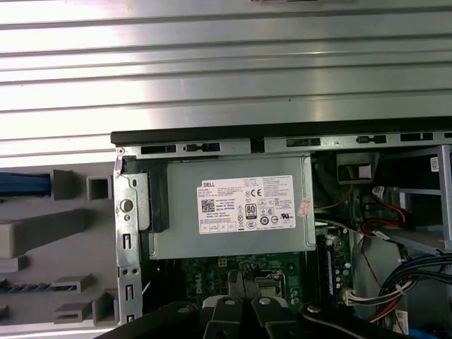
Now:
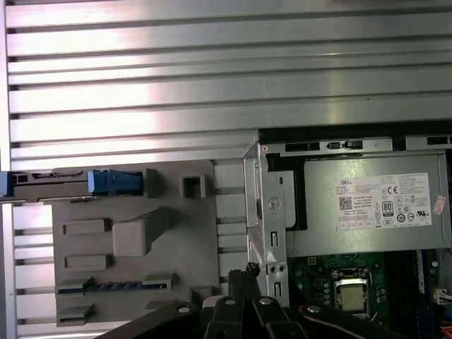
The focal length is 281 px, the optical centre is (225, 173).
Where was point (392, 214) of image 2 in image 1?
[255, 217]
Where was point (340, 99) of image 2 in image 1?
[258, 101]
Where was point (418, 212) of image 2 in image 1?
[282, 215]
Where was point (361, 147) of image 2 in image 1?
[218, 149]
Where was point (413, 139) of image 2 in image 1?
[272, 141]
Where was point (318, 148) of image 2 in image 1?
[174, 151]
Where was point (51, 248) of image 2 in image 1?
out of view
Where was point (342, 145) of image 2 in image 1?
[199, 148]
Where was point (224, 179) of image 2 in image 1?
hidden
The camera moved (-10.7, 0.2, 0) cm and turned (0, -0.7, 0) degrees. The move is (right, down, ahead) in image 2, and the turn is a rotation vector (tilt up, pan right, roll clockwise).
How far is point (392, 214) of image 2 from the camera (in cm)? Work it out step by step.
Same point in image 1: (255, 217)
Lens distortion: small
Without the rotation = (255, 217) rotated by (0, 0.7, 0) degrees = (258, 217)
Parallax in x = 258 - 392 = -134 px
Pixels from centre = 258 - 225 = 33 px
Depth = (focal length × move right - pixels from centre × move ahead) / parallax = (281 × (-10.7) - 33 × 0) / (-134) = (-3006.7 - 0) / (-134) = -3006.7 / (-134) = 22.4 cm
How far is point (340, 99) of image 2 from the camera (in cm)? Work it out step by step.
Same point in image 1: (258, 101)
Lens distortion: small
Without the rotation = (258, 101) rotated by (0, 0.7, 0) degrees = (261, 101)
Parallax in x = 261 - 340 = -79 px
Pixels from centre = 261 - 225 = 36 px
Depth = (focal length × move right - pixels from centre × move ahead) / parallax = (281 × (-10.7) - 36 × 0) / (-79) = (-3006.7 - 0) / (-79) = -3006.7 / (-79) = 38.1 cm
